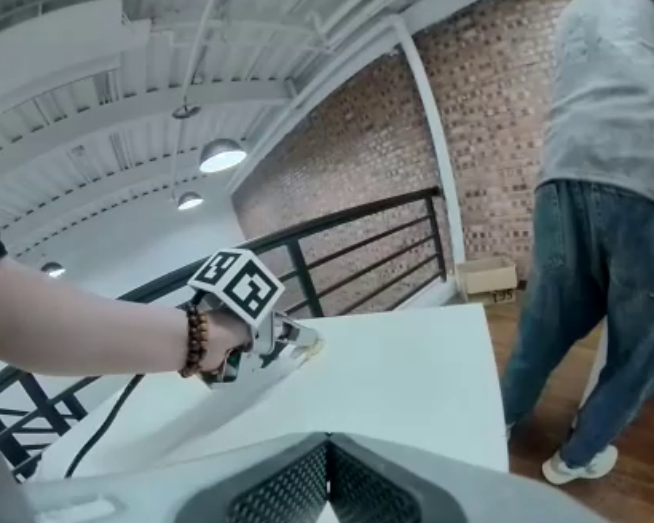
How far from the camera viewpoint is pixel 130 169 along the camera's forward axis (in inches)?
134.82

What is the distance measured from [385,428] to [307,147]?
3.673 m

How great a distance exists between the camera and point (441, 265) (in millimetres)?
2176

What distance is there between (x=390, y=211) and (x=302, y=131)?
5.770 feet

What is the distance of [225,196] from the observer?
6.037 meters

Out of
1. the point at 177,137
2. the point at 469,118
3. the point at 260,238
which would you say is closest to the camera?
the point at 260,238

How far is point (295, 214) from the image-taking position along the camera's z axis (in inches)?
164.62

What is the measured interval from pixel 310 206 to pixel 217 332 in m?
3.677

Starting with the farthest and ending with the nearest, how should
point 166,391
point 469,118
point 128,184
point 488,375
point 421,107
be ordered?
point 128,184 → point 421,107 → point 469,118 → point 166,391 → point 488,375

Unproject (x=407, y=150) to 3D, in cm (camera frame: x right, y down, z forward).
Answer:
(77.0, -110.5, 229.3)

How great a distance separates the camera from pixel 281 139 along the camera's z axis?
12.338ft

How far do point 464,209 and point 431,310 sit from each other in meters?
2.028

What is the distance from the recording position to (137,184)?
3.558 metres

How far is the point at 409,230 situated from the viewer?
2.587 m

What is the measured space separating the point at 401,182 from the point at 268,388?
252.8 centimetres

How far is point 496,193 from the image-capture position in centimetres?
177.9

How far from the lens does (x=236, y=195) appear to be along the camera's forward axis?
5854 millimetres

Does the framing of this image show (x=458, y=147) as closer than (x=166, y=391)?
No

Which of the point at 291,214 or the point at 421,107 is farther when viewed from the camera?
the point at 291,214

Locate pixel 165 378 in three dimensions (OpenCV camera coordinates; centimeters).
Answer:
(-38.3, 25.5, 45.8)

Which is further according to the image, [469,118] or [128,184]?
[128,184]

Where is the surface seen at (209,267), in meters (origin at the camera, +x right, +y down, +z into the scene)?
(-0.146, 0.003, 0.288)

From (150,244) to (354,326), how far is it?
6.003 m
